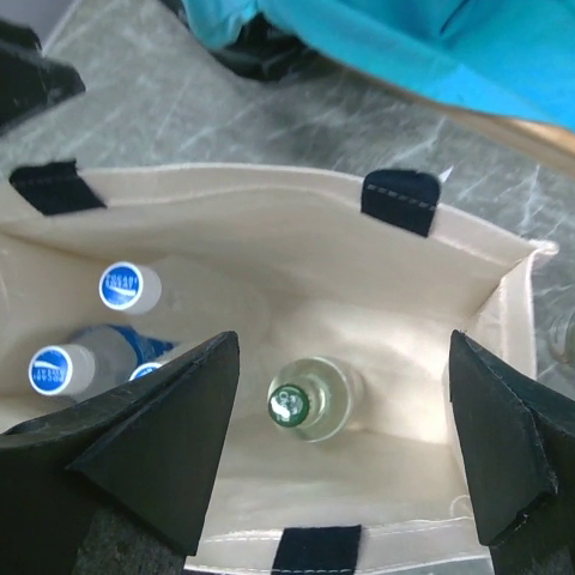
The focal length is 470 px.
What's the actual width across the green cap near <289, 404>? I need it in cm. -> 3 centimeters
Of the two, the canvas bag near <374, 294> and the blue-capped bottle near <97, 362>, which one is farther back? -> the canvas bag
